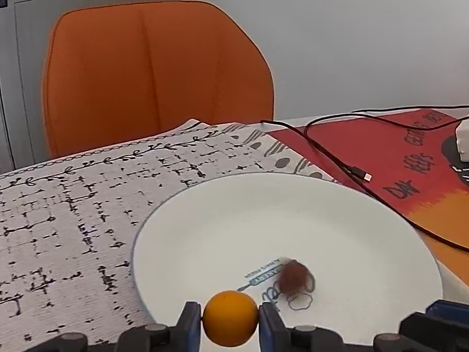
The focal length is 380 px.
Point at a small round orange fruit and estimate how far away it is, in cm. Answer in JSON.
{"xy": [231, 312], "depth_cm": 13.9}
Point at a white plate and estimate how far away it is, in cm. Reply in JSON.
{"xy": [225, 233], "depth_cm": 29.7}
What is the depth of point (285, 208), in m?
0.32
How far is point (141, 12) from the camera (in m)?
0.68
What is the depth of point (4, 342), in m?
0.21
